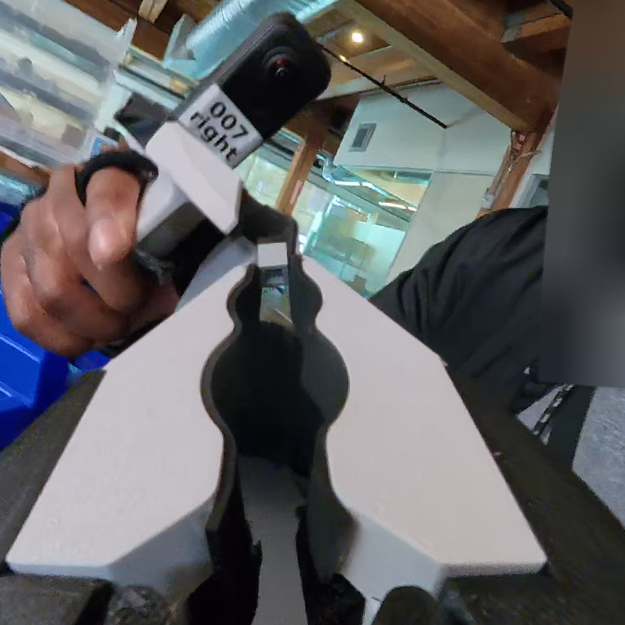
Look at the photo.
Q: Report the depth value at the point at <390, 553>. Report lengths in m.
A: 0.066 m
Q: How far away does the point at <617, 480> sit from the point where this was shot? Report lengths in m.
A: 0.302 m
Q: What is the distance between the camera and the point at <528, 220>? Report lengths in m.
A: 0.425 m
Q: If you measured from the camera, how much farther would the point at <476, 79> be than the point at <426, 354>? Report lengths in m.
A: 4.302 m
